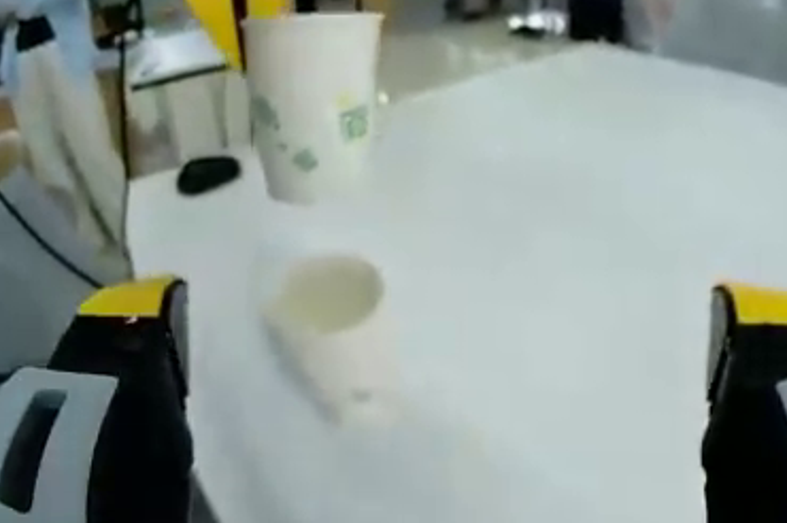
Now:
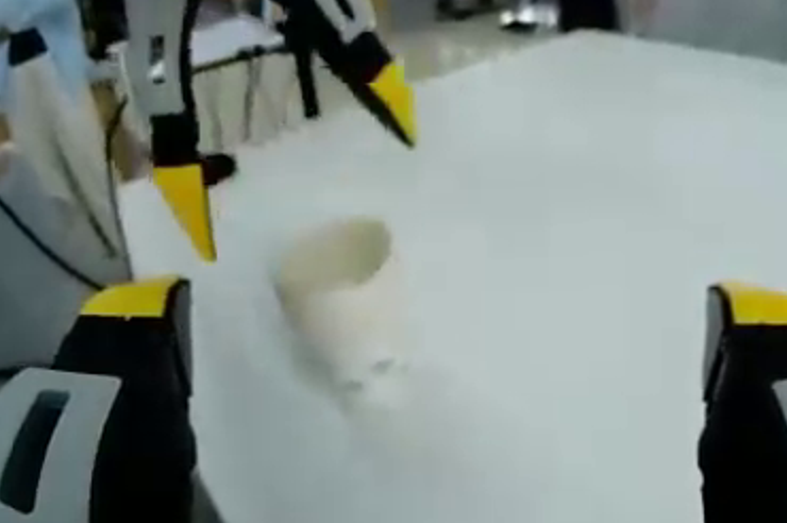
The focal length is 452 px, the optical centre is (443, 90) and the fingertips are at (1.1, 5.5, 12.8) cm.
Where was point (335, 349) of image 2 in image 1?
[328, 371]
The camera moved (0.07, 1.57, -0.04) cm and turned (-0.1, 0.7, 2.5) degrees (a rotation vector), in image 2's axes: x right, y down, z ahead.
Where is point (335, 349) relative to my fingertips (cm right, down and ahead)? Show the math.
Match in image 1: (328, 371)
Lens distortion: too large to triangulate
Depth ≈ 21.0 cm
Right of the camera ≈ -5.8 cm
Down from the camera ≈ 14.1 cm
Offset = (right, down, depth) - fingertips = (-5.8, 14.1, 21.0) - (1.1, 5.5, 12.8) = (-6.9, 8.6, 8.2) cm
Would closing now pinch that exact spot? no
